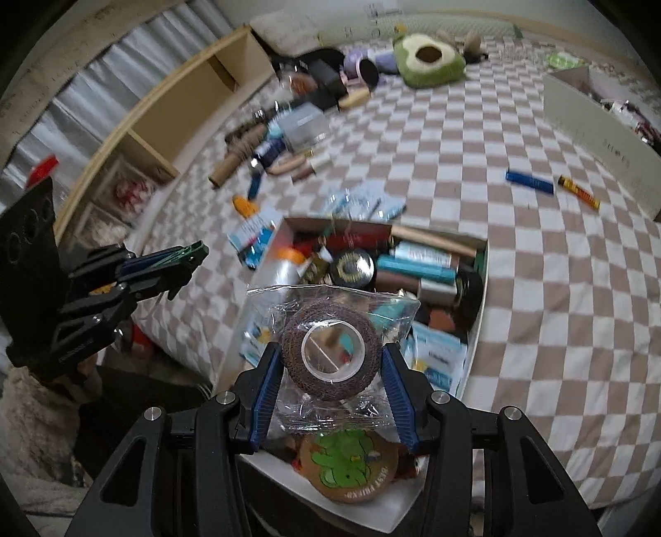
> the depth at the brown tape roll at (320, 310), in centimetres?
Somewhere near 12.1 cm.
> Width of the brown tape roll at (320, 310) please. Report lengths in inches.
1.9 in
